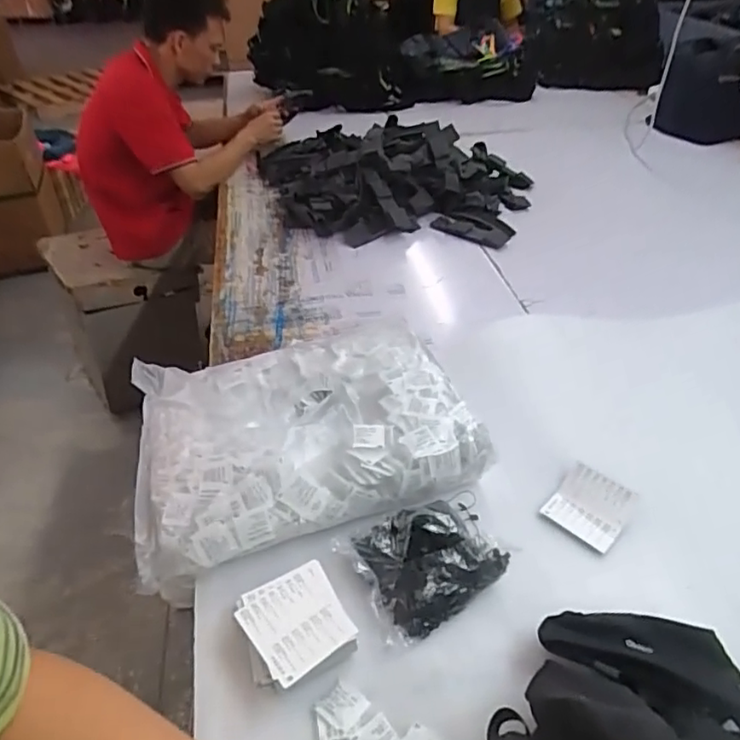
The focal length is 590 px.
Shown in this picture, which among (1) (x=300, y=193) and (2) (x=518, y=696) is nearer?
(2) (x=518, y=696)

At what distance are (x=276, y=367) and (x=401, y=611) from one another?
1.316 ft

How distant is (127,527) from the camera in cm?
165.8

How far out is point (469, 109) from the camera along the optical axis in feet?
7.577

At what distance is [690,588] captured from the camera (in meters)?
0.699

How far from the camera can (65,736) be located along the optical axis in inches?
12.55

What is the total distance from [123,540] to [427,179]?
1281 millimetres

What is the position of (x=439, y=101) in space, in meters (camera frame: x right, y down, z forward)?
(0.278, -1.077, 2.367)

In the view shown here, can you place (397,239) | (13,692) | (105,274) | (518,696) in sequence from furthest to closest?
(105,274) > (397,239) > (518,696) > (13,692)

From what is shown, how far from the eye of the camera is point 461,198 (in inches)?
59.47

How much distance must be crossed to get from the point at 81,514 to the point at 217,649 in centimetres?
139.3

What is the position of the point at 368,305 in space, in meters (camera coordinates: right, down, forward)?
(-0.003, -0.129, 1.187)

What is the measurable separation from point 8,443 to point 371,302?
1.588 meters

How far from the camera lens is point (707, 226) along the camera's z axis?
1665 mm

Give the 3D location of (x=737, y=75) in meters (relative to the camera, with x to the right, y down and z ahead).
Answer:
(1.116, -0.896, 1.798)

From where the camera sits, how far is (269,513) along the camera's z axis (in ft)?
2.287

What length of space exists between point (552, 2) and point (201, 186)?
1.699 metres

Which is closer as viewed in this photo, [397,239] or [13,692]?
[13,692]

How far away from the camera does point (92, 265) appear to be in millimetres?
1878

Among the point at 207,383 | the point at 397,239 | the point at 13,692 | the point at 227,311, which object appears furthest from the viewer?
the point at 397,239

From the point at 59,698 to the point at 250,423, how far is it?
46.0cm

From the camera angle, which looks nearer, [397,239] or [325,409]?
[325,409]

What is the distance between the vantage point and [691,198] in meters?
1.714
